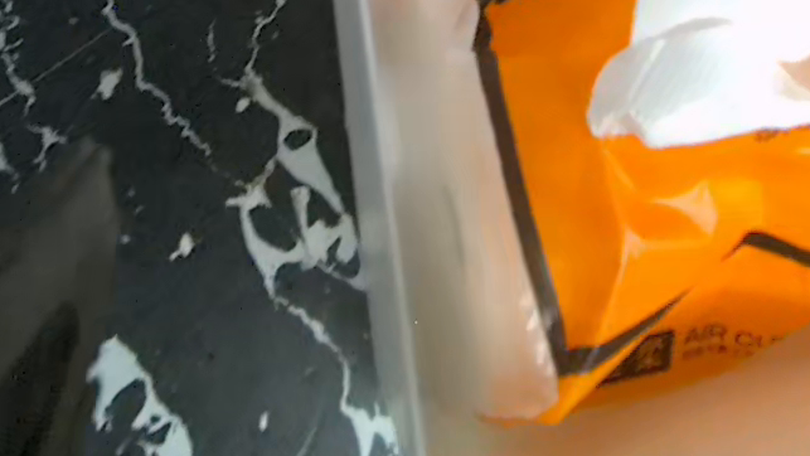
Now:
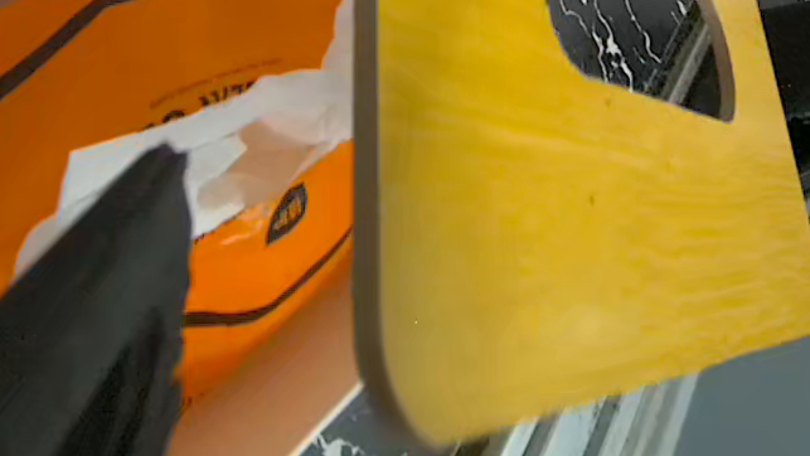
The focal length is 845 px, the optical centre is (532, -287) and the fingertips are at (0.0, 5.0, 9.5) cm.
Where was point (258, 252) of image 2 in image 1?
out of view
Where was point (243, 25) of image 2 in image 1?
out of view
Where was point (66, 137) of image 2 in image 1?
out of view
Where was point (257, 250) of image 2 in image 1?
out of view
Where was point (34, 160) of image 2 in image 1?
[609, 9]
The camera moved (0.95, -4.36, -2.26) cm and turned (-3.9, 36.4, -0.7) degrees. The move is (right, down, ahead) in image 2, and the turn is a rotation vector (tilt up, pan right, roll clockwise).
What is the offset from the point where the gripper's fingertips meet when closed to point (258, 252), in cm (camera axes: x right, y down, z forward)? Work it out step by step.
In image 1: out of view, so can't triangulate
Estimated depth ~ 19.5 cm
Right of the camera ~ -6.3 cm
Down from the camera ~ 11.7 cm
Offset = (right, down, depth) - fingertips = (-6.3, 11.7, 19.5) - (0.0, 5.0, 9.5) = (-6.3, 6.7, 10.0) cm
Would the fingertips close on that exact spot? no
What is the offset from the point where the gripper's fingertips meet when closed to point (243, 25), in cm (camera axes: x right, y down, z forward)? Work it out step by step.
In image 1: out of view, so can't triangulate
Estimated depth ~ 22.5 cm
Right of the camera ~ -7.7 cm
Down from the camera ~ 7.8 cm
Offset = (right, down, depth) - fingertips = (-7.7, 7.8, 22.5) - (0.0, 5.0, 9.5) = (-7.7, 2.8, 13.0) cm
Would the fingertips close on that exact spot? no
